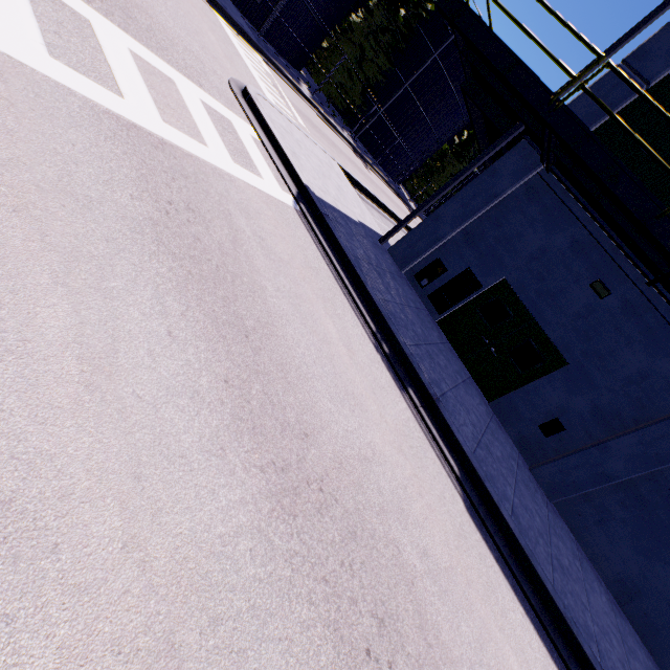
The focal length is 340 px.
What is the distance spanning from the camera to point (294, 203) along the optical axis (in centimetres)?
772

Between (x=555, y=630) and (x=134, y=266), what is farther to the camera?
(x=555, y=630)

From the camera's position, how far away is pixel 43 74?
3668 millimetres

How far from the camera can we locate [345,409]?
14.9ft

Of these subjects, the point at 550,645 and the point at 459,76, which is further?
the point at 459,76

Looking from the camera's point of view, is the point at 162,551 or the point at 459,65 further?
the point at 459,65

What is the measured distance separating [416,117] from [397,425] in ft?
119

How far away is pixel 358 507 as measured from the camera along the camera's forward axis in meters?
3.64

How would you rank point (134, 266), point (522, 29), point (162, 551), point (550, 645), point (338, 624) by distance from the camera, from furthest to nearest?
point (522, 29)
point (550, 645)
point (134, 266)
point (338, 624)
point (162, 551)

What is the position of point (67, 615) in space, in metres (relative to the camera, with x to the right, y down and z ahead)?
(-1.30, 1.37, 1.63)

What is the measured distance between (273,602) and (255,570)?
9.9 inches

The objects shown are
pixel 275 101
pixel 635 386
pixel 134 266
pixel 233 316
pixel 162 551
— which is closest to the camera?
pixel 162 551

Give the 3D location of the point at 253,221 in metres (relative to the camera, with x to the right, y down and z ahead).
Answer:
(-1.36, -1.90, 5.60)

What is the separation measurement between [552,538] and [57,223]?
1018 cm

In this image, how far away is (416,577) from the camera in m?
3.72

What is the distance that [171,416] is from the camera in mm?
2602

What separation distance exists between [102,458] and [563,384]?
10.5 metres

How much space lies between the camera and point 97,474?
6.68 feet

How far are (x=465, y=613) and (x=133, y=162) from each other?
265 inches

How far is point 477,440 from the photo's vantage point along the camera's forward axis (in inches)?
290

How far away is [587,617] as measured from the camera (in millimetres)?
6406

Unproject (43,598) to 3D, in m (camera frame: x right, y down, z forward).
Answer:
(-1.40, 1.26, 1.61)

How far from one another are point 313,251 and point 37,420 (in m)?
5.59
